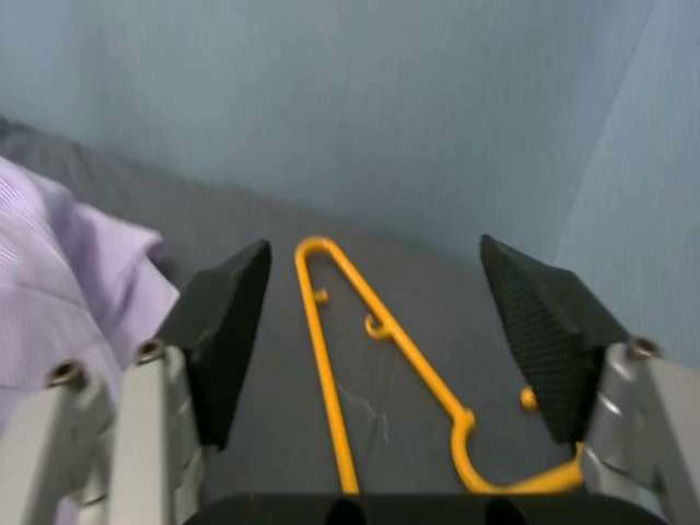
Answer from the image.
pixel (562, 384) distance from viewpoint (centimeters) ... 9.3
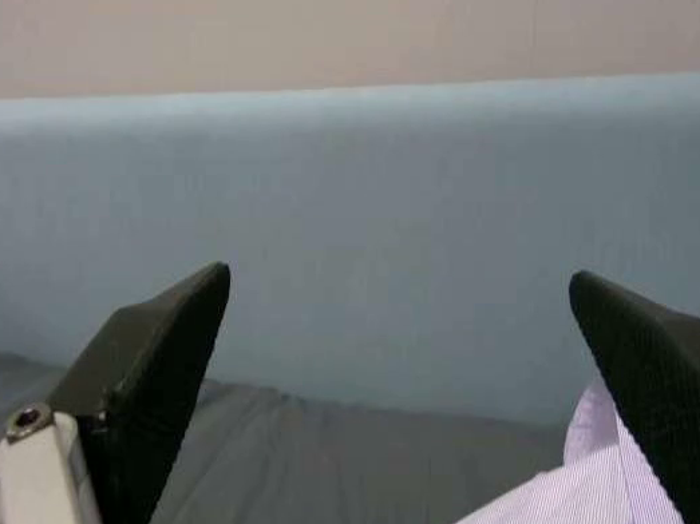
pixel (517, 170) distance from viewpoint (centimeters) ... 59.3
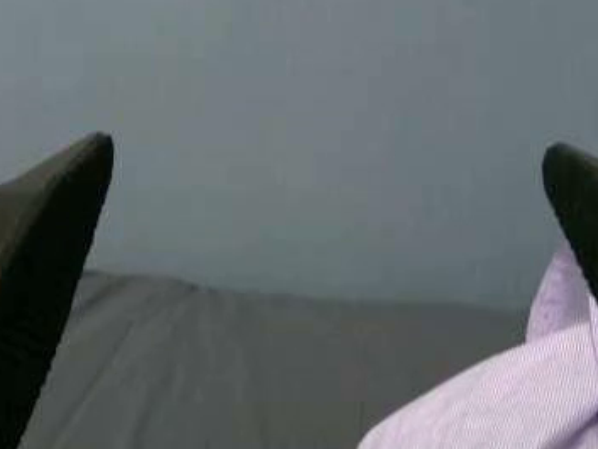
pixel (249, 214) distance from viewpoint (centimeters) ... 74.2
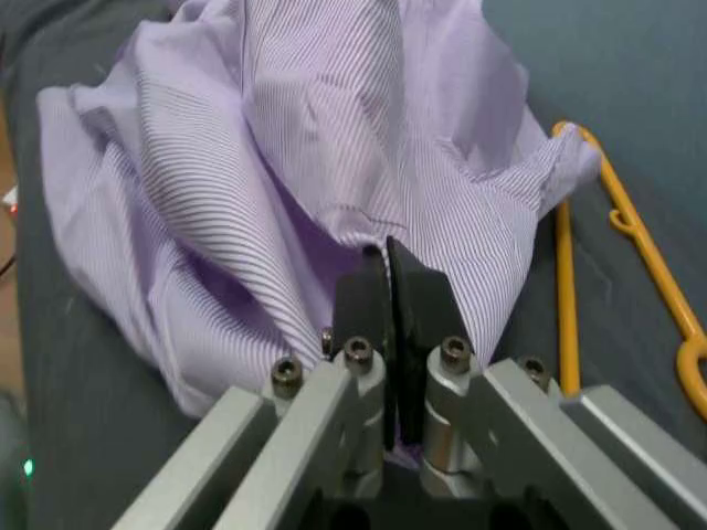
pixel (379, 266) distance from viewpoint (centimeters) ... 12.6
